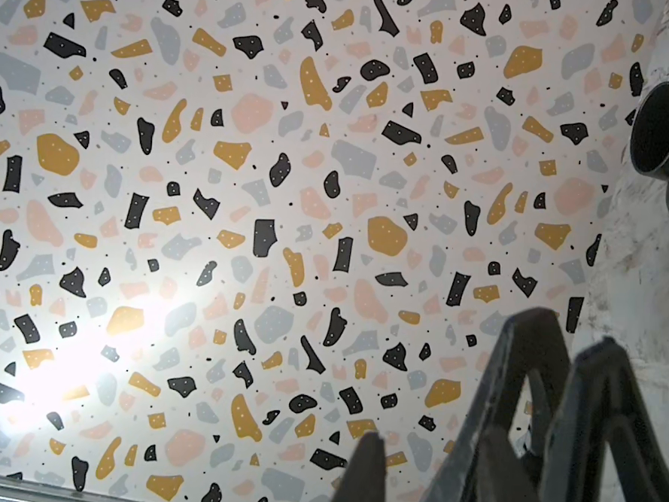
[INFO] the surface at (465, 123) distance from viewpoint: 72.0 cm
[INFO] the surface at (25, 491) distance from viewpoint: 93.6 cm
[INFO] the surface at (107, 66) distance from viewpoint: 78.5 cm
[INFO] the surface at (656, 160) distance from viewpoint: 41.5 cm
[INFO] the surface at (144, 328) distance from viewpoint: 87.5 cm
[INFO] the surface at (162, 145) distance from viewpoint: 80.4 cm
